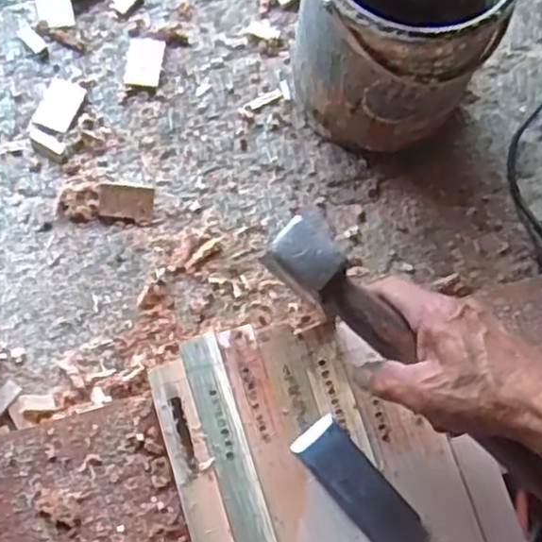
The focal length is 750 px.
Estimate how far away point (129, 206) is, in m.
0.738
